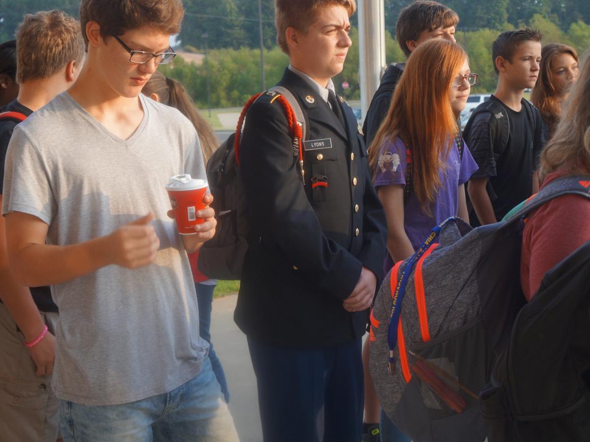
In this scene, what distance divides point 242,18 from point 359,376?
55.9 feet

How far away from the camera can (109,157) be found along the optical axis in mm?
1748

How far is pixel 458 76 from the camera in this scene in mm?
3163

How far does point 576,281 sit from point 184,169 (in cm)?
105

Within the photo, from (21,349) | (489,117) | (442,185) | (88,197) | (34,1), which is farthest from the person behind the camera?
(34,1)

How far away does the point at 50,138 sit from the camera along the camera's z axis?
1693mm

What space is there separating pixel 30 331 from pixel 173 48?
0.97 m

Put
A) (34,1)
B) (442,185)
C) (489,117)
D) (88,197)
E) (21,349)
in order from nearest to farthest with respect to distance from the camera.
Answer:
(88,197) < (21,349) < (442,185) < (489,117) < (34,1)

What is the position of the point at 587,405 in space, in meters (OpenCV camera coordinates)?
(0.58, 0.37, 1.47)

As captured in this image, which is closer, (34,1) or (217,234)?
(217,234)

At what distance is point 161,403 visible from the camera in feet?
5.98

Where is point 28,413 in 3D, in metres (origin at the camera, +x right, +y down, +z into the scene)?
(-0.86, 0.62, 2.27)

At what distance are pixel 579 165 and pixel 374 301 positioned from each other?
76 cm

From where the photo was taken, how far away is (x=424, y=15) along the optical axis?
3.97m

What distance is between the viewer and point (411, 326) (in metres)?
1.97

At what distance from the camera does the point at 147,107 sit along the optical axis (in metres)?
1.94

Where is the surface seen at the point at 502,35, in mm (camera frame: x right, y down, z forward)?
(1285, -1150, 4521)

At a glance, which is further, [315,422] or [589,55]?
[315,422]

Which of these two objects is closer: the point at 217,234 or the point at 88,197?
the point at 88,197

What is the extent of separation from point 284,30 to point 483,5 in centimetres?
657

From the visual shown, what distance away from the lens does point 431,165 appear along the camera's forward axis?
9.83ft

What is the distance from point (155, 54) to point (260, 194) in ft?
2.31

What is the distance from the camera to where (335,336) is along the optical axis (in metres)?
2.47
